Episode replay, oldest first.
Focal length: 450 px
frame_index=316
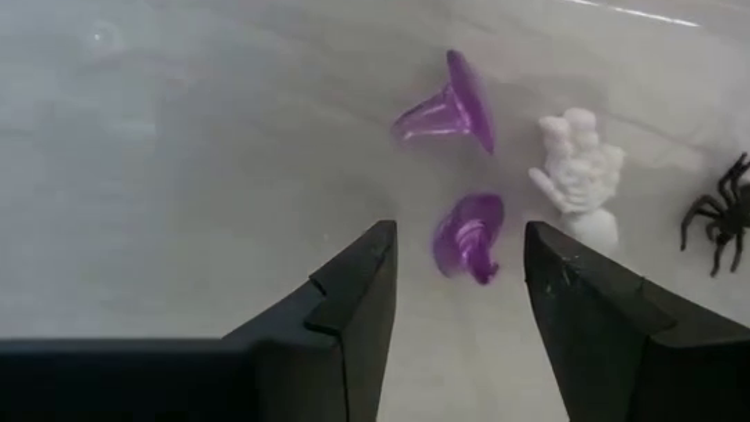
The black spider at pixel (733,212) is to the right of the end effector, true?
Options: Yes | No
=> Yes
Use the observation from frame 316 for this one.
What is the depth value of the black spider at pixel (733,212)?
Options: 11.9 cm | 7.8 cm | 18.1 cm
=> 11.9 cm
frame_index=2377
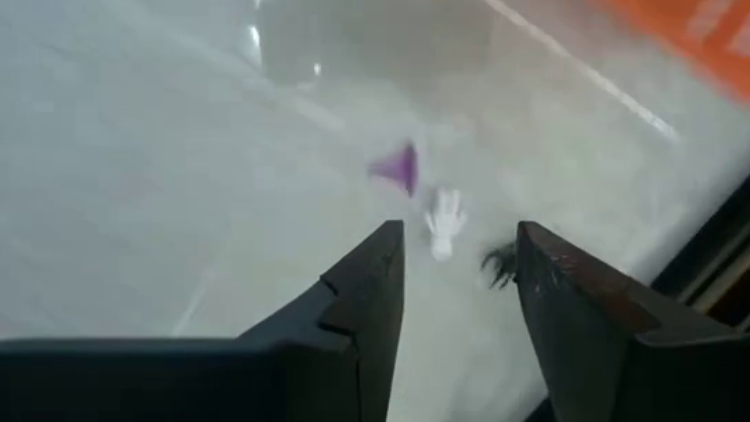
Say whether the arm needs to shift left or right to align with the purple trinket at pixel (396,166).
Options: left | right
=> left
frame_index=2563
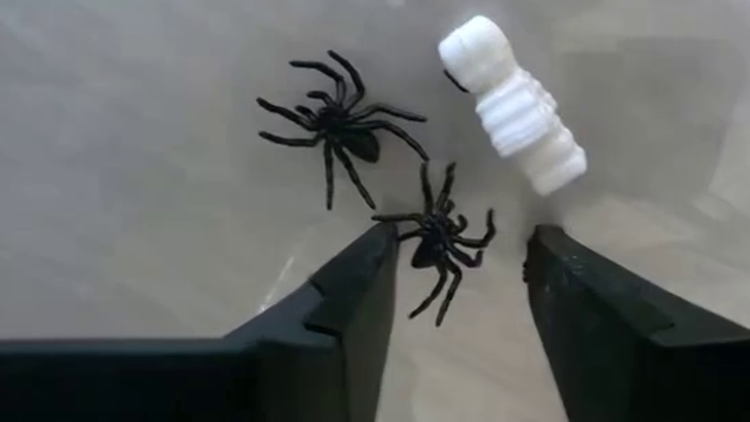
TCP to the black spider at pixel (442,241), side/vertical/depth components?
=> Left: 0.8 cm, then up: 0.8 cm, then back: 1.1 cm.
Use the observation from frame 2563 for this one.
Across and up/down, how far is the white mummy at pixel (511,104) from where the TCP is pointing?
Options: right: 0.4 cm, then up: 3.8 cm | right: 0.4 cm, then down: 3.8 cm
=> right: 0.4 cm, then up: 3.8 cm
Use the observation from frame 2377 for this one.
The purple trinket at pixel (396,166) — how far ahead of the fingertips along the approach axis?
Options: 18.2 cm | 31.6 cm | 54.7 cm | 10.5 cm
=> 10.5 cm
